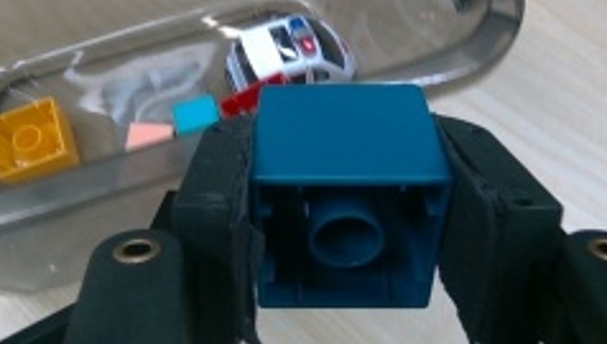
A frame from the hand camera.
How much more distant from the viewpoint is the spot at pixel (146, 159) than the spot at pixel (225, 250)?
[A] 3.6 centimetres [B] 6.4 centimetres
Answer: B
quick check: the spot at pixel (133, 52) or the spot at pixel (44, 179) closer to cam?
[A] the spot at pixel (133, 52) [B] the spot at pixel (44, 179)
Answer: B
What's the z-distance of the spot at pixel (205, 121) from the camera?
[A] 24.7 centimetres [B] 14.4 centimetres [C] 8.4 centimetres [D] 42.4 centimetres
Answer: A
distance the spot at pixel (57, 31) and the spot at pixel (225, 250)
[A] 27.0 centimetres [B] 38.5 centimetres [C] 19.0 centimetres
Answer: A
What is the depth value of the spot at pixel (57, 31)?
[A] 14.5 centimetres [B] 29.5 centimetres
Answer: B
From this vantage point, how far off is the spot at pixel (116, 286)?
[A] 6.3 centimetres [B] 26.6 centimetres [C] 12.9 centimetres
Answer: A
